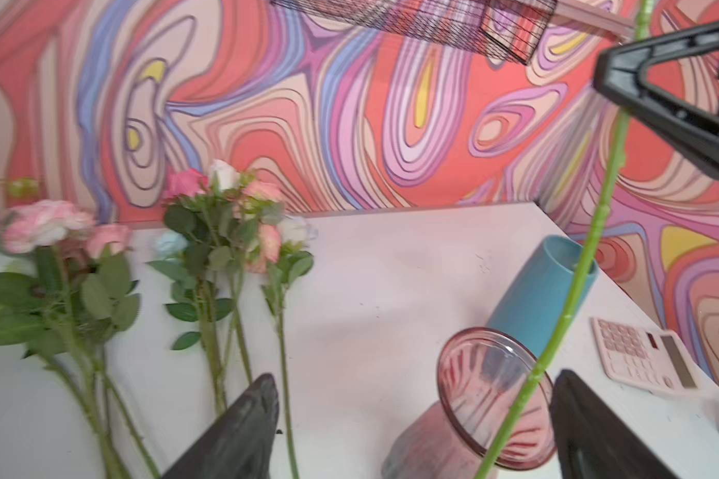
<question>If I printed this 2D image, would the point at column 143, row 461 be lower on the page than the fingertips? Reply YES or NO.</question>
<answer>YES</answer>
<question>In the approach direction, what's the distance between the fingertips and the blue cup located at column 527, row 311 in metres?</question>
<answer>0.270 metres</answer>
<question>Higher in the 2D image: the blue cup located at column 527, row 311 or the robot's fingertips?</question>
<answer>the blue cup located at column 527, row 311</answer>
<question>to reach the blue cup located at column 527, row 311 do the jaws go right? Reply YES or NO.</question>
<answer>YES</answer>
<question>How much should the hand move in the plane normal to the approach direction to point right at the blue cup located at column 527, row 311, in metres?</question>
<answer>0.149 metres to the right, then 0.232 metres down</answer>
